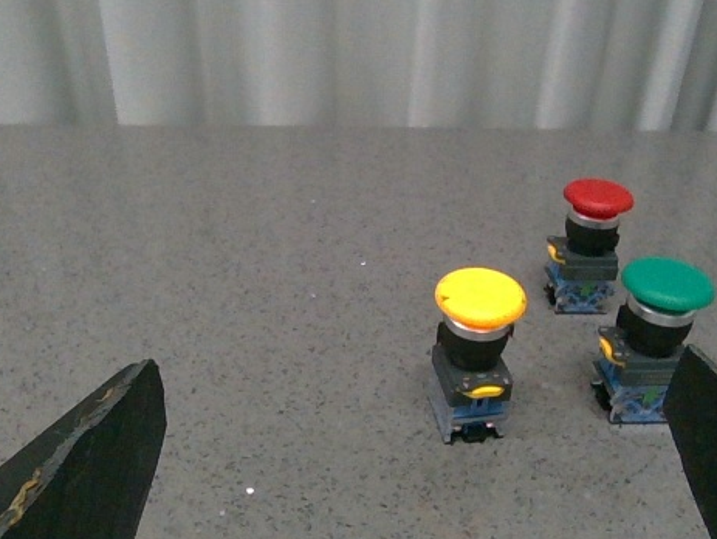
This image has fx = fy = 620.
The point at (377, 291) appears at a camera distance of 0.399 meters.
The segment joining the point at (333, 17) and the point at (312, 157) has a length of 0.159 meters.
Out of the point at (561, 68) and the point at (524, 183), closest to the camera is the point at (524, 183).
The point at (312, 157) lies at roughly 0.599 meters from the camera.
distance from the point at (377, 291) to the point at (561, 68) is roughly 0.393 meters
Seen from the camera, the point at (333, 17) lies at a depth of 0.635 meters.
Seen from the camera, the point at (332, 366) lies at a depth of 0.338 meters.
